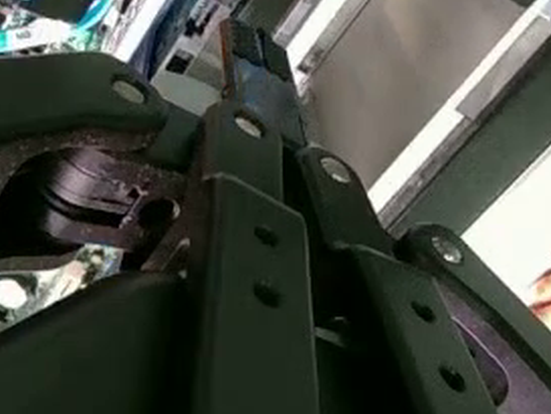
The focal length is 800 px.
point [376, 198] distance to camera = 9.0 inches.
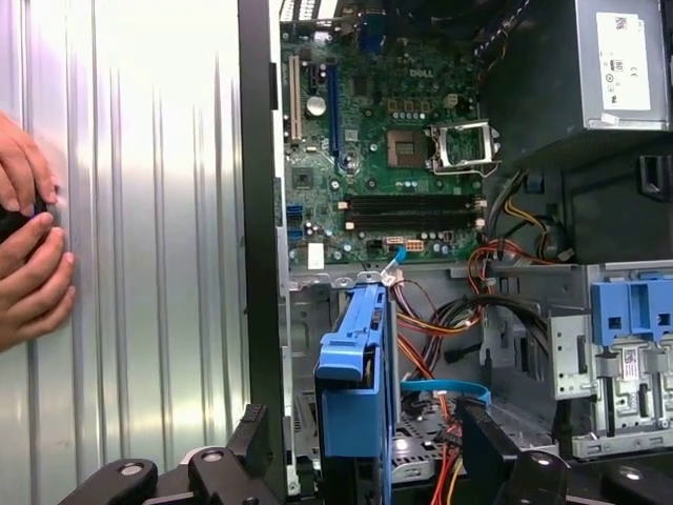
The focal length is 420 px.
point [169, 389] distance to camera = 16.2 inches.
